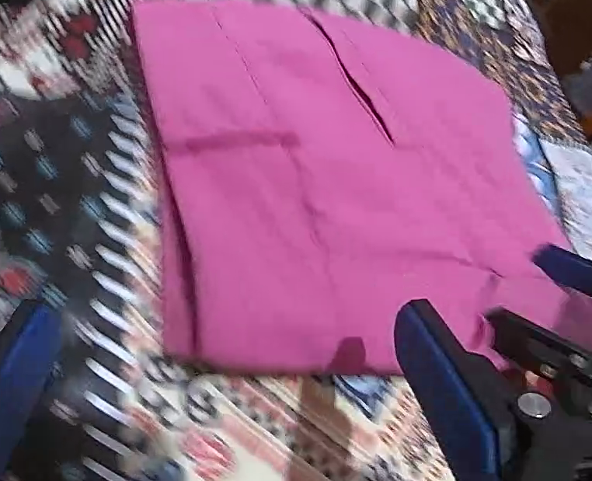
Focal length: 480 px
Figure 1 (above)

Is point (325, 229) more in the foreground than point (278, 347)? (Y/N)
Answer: N
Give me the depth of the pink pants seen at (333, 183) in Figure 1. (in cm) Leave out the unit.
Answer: 18.0
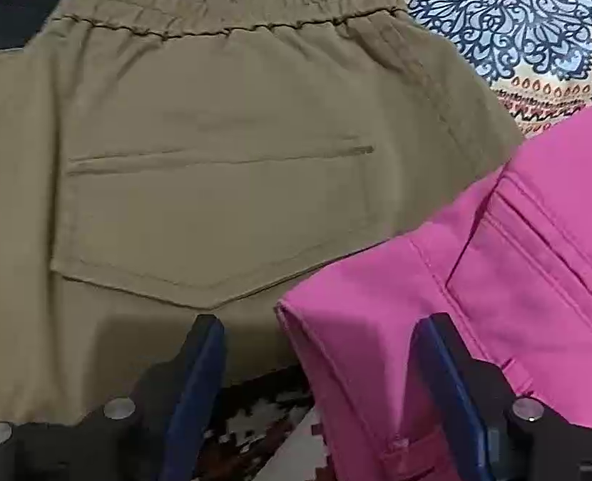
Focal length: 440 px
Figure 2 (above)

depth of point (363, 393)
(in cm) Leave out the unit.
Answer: 10.2
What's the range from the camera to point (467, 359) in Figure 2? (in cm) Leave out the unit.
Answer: 8.6
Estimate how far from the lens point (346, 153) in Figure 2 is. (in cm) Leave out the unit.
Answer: 14.8
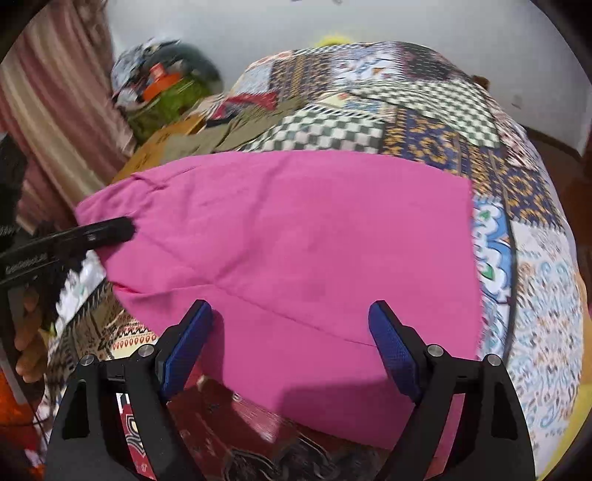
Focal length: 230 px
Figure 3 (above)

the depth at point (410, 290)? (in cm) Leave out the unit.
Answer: 11.4
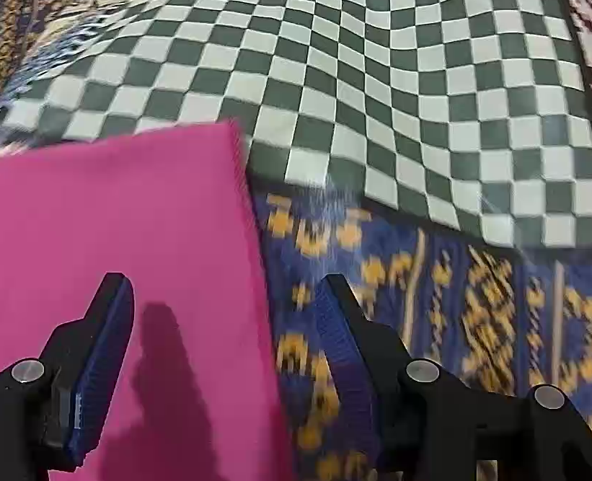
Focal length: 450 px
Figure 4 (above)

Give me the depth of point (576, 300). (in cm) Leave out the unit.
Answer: 16.0
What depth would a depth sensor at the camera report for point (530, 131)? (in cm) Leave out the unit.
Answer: 17.8
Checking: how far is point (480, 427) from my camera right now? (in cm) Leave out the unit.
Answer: 7.3
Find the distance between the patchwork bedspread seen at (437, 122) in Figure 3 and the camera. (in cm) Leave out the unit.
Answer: 24.9
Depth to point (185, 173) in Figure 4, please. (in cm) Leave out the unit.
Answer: 14.8
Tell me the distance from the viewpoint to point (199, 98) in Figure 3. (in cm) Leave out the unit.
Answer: 133.4
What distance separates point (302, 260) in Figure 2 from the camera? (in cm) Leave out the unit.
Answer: 13.4
